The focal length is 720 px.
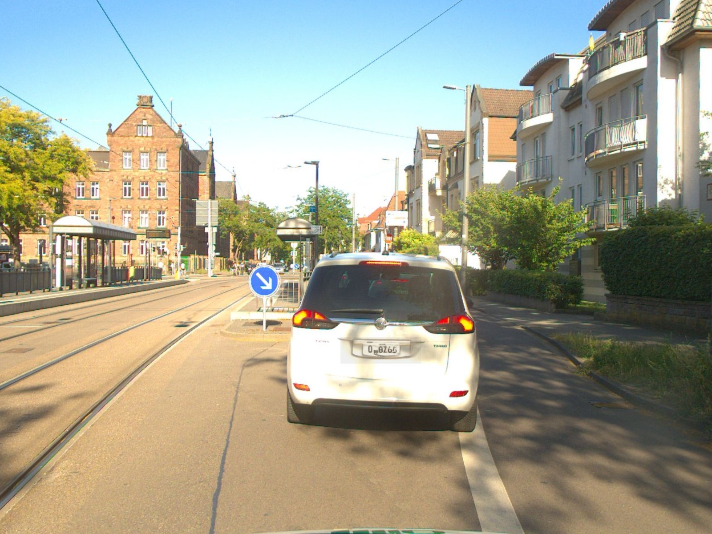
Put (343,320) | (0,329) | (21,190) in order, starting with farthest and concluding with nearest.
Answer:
(21,190), (0,329), (343,320)

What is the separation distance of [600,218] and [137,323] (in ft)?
59.3

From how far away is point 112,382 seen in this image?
9.34 meters

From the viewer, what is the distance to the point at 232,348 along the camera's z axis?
42.3 feet

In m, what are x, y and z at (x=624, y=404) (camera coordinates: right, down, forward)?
(3.19, 1.56, 8.58)

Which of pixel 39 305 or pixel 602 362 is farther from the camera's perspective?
pixel 39 305

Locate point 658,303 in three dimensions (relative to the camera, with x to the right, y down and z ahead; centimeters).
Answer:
(702, 81, 1672)

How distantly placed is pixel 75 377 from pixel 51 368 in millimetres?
1180

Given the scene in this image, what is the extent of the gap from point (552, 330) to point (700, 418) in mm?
9472

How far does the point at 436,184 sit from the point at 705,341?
5590 centimetres

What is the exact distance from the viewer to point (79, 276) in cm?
3455

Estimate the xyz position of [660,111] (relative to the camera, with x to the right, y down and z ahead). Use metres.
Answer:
(10.57, -5.15, 25.01)

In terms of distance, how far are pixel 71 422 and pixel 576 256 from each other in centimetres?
2882

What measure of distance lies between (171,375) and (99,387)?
116 cm

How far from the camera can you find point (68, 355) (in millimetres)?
12088

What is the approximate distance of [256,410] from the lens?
7.47 metres

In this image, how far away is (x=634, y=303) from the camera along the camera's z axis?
17.9 metres

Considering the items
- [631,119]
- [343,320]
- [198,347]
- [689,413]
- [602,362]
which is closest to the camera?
[343,320]

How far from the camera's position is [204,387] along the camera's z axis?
9.00 m

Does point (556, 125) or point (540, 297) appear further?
point (556, 125)

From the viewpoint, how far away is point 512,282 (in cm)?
2758

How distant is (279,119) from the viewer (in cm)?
2123

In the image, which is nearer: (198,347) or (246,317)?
(198,347)
